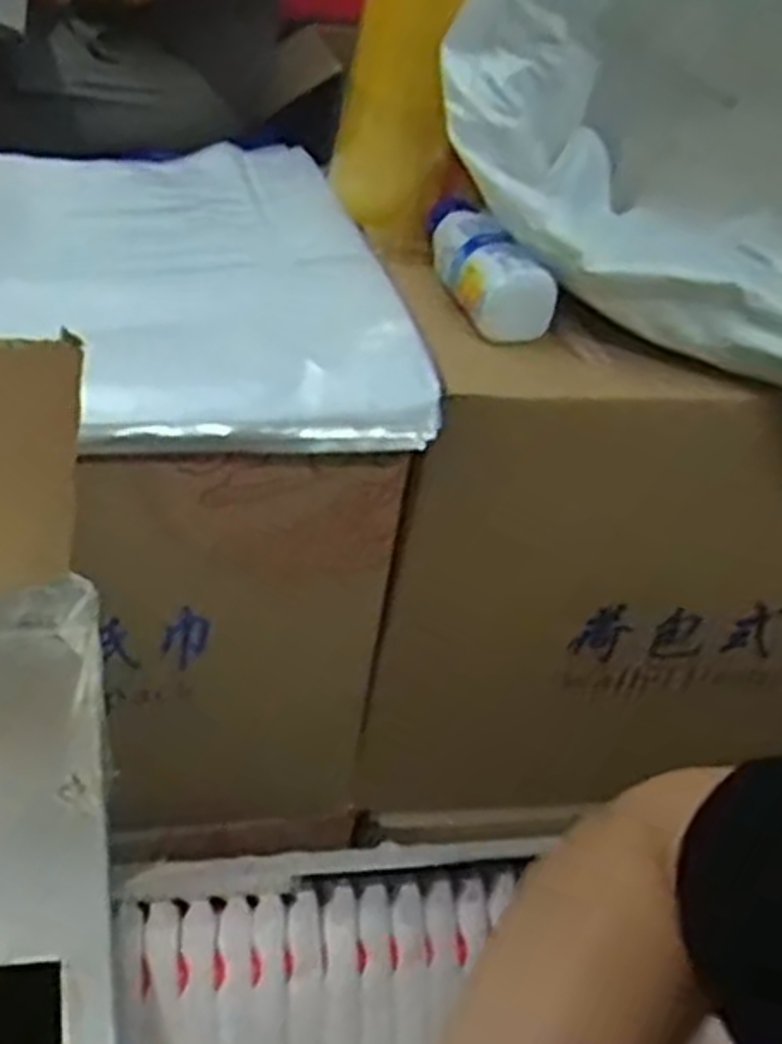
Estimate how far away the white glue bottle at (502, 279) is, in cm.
70.2
